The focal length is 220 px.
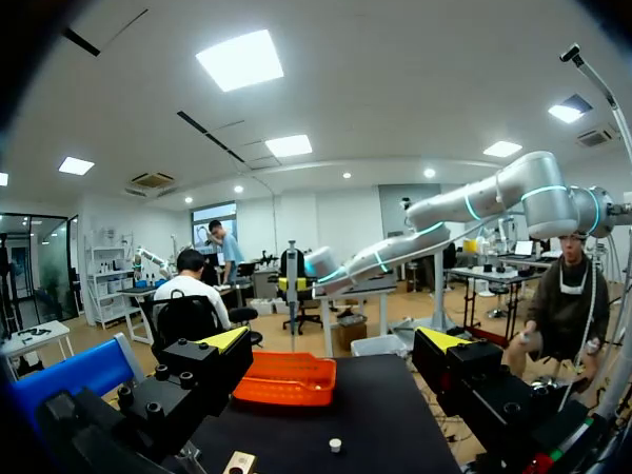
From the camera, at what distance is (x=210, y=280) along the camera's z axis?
4.553 meters

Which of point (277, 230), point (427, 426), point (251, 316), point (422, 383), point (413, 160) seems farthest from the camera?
point (277, 230)

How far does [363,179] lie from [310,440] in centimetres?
496.2

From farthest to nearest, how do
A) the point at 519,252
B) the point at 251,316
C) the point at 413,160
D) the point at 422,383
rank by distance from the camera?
the point at 413,160 > the point at 519,252 > the point at 251,316 > the point at 422,383

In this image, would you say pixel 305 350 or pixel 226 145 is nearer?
pixel 305 350

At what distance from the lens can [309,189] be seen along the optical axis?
17.402 ft

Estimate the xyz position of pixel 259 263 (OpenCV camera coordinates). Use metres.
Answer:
(-1.149, 0.538, 4.437)

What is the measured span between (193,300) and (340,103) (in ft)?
7.550

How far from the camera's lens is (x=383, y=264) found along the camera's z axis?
713 mm

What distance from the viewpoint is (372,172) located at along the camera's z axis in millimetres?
4338

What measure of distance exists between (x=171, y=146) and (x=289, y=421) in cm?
321.3

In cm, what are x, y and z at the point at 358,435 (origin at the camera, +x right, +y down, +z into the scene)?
(7.9, 40.2, 31.4)

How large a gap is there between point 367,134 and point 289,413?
3232mm

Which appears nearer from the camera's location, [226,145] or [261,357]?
[261,357]

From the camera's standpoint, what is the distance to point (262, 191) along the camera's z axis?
5.137 m

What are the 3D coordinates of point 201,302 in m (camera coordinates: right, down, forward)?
(-0.622, 0.345, 1.059)

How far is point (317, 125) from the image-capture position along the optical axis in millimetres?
2622

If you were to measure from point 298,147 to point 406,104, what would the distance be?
164.9 cm

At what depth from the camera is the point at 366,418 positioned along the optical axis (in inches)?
14.39

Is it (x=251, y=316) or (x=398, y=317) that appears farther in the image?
(x=398, y=317)

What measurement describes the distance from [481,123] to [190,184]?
17.041 feet

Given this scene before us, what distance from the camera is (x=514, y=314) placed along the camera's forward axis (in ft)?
4.772

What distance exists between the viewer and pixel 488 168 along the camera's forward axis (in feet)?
12.092
